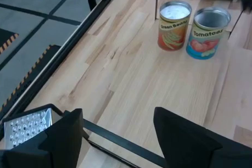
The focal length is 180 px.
[request] For the TCP to reach the grater at (28, 127), what translation is needed in the TCP frame? (Unit: centimetres) Reply in plain English.
[reply] 17.3 centimeters left, 16.8 centimeters down and 24.0 centimeters forward to reach the grater at (28, 127).
[request] Up or down, in the image from the gripper's camera, to point the fingers at the blue tomato can at (210, 25)? Reply in plain English.
[reply] Shift up.
[request] which way to nudge the arm for the blue tomato can at (210, 25), left or right
Reply in plain English.
[reply] Hmm, right.
[request] how far ahead along the gripper direction is the blue tomato can at (210, 25)
(Unit: centimetres) Reply in plain English.
[reply] Close to 28.2 centimeters.
